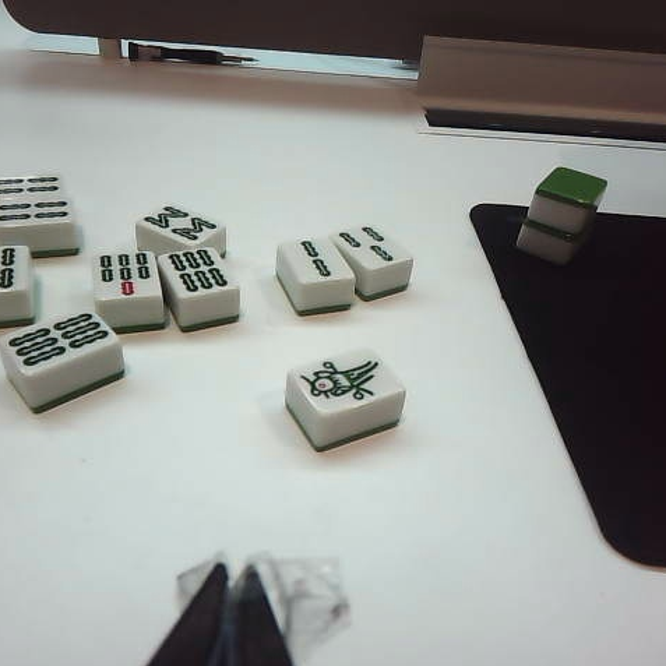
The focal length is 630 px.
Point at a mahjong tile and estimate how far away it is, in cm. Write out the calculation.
Position in the image: (57, 359)
Edge pixels: (48, 321), (78, 396)
Apparent size = sqrt((78 - 48)^2 + (396 - 321)^2) = 81 px
True size: about 3.7 cm
Depth = focal length * true size / apparent size = 630 * 3.7 / 81 = 28.8 cm
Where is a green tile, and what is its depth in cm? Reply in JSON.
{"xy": [573, 187], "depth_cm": 38.3}
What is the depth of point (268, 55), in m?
0.728
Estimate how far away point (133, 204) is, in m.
0.429
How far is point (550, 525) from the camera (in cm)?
24.7
